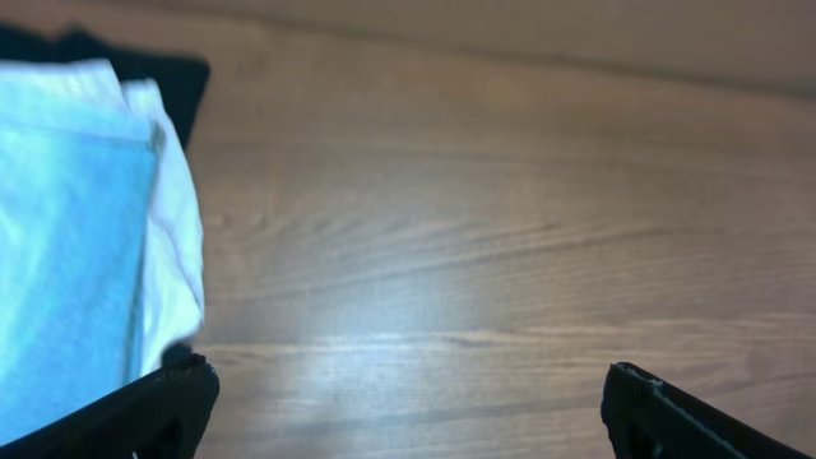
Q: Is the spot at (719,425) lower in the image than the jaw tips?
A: yes
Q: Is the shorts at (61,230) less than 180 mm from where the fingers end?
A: no
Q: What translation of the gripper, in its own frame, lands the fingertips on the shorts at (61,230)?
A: left by 256 mm / down by 60 mm / forward by 201 mm
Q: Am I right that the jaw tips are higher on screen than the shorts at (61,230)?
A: no
